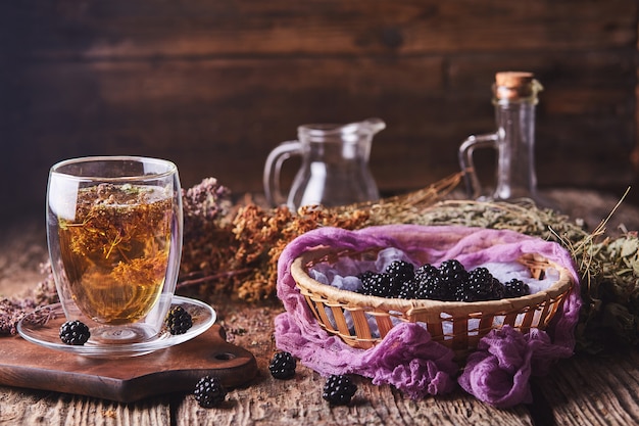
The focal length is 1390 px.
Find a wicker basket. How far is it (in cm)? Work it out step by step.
Location: (432, 314)
Opposite edges: (307, 301), (556, 310)
Size in pixels = sqrt((556 - 307)^2 + (310 - 301)^2) = 249 px
Real size: about 17.6 cm
Depth = focal length * real size / size in pixels = 1390 * 17.6 / 249 = 98.2 cm
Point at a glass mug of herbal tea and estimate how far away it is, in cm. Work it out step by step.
Location: (114, 242)
Opposite edges: (108, 156), (123, 342)
Size in pixels = sqrt((123 - 108)^2 + (342 - 156)^2) = 187 px
Real size: about 13.8 cm
Depth = focal length * real size / size in pixels = 1390 * 13.8 / 187 = 102.6 cm
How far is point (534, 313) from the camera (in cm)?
100.1
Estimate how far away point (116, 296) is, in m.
1.034
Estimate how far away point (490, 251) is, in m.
1.102
